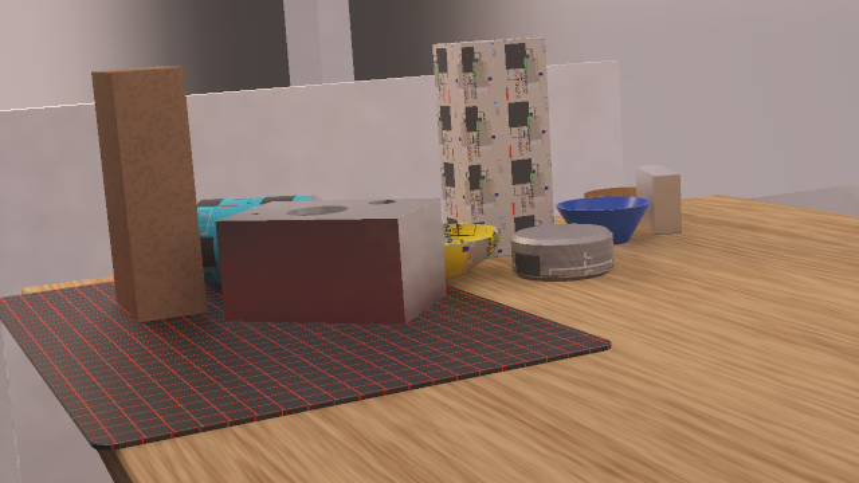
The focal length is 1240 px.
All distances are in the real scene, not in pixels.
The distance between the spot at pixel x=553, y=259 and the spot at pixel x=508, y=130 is 7 inches.
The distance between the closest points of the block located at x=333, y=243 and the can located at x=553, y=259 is 3 inches.
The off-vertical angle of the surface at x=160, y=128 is 0 deg.
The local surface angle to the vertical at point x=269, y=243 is 0 deg.
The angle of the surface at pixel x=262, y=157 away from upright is 0 deg.
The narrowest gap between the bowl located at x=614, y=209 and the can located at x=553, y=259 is 2 inches.
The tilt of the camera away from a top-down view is 80 deg.
